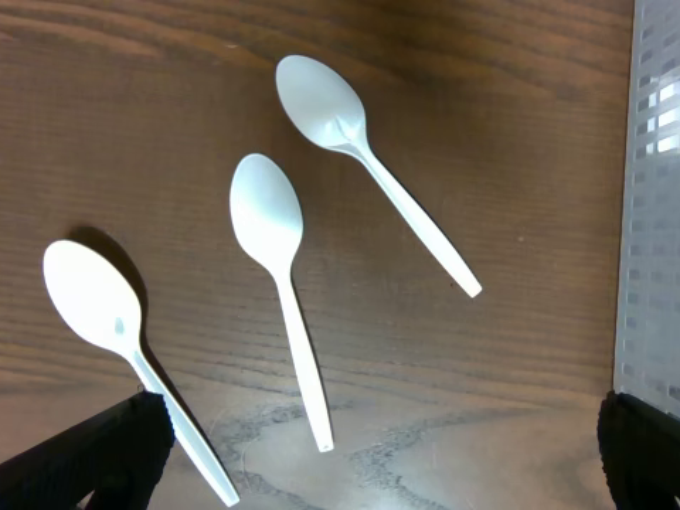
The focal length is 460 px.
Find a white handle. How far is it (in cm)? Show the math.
Location: (301, 349)
Edges: (283, 276), (327, 451)
Apparent span = sqrt((327 - 283)**2 + (451 - 276)**2) = 180 px
Actual span ~ 10.1 cm
Depth = focal length * actual span / apparent span = 460 * 10.1 / 180 = 25.8 cm
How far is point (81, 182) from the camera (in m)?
0.24
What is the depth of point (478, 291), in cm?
26.3
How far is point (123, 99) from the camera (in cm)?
24.4
